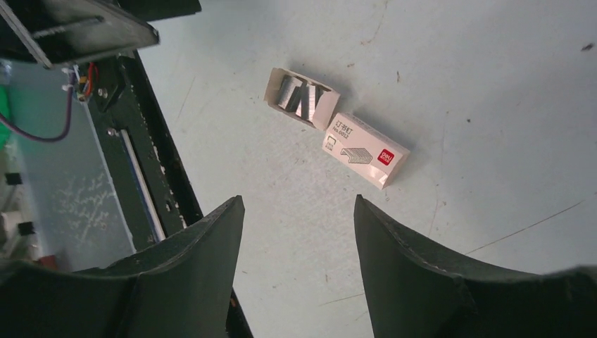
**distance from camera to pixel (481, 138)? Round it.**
Approximately 18 cm.

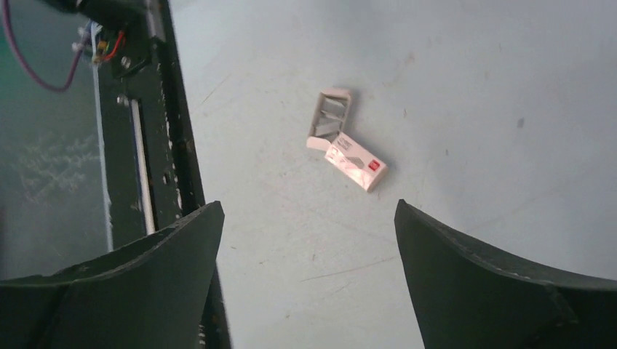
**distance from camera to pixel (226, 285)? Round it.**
Approximately 34 cm.

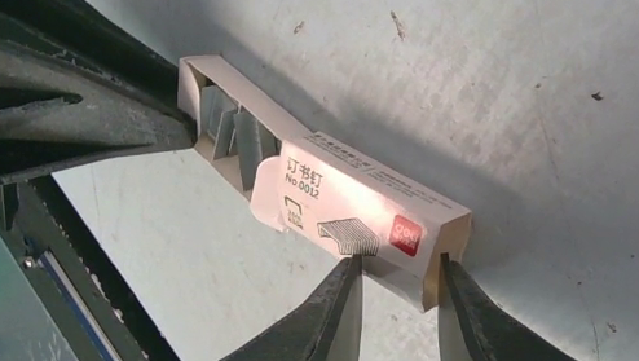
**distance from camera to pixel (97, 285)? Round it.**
Approximately 37 cm.

